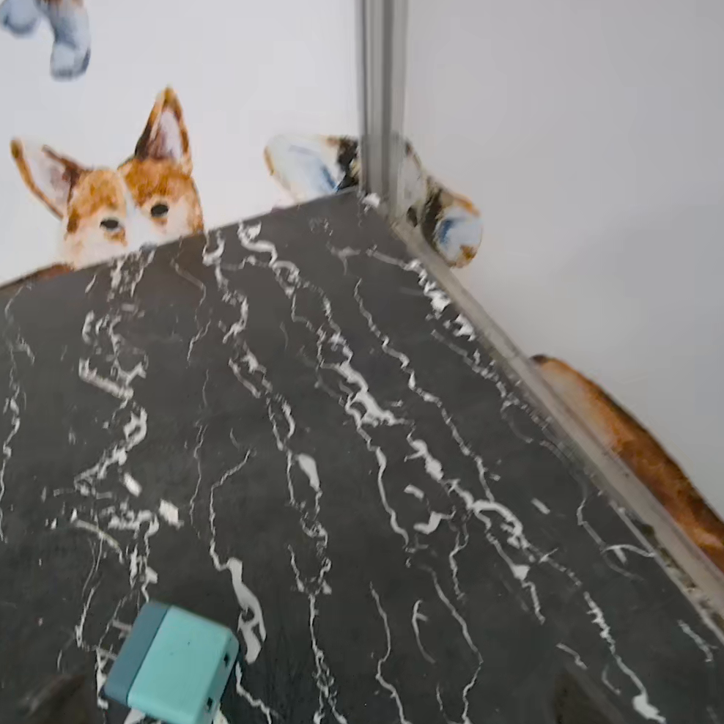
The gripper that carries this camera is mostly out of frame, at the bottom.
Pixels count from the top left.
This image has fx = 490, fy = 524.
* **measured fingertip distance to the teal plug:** 15.5 cm
